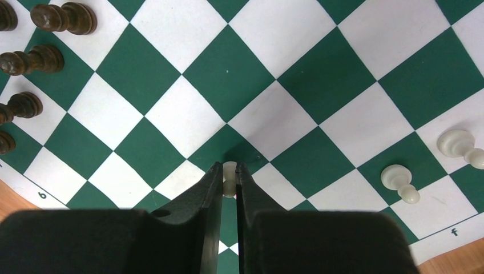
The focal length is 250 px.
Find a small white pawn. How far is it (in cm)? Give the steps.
Pixel: (395, 174)
Edges: (385, 169), (419, 195)
Span in pixels = √((419 − 385)² + (195 − 169)²) = 43 px
True span ≈ 2.2 cm
Depth = focal length × true span / span in pixels = 250 × 2.2 / 43 = 12.8 cm
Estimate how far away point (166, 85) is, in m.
0.140
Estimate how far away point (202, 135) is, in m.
0.150
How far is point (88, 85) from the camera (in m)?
0.145
